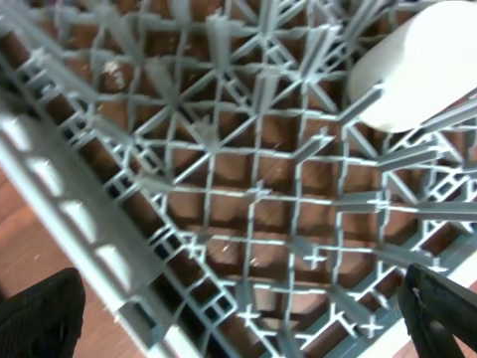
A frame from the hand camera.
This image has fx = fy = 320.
Q1. Approaching the white cup: gripper up or down in frame?
A1. up

Q2. Picture-wise, is the rack at pixel 249,189 up or down from the white cup?
A2. down

Q3. With the rack at pixel 249,189 fixed, is moving the gripper to the right what it would take to align them?
A3. yes

Q4. Is the white cup farther from the camera than the rack at pixel 249,189? Answer farther if so, closer if not.
A4. closer

Q5. For a robot that picked up the white cup, which way would it carry it to reach the rack at pixel 249,189, left or right in the frame?
A5. left

